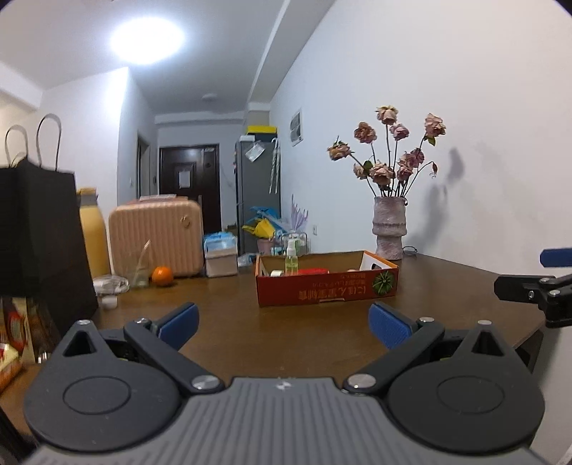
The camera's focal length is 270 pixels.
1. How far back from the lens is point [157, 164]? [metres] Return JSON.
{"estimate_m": 4.50}
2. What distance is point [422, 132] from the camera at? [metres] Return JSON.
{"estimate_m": 0.97}
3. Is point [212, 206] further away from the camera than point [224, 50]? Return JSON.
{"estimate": true}
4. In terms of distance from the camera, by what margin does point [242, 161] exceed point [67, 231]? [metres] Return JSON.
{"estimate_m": 2.89}
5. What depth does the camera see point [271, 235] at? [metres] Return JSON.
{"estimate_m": 2.93}
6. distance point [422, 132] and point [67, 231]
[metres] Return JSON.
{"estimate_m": 1.25}
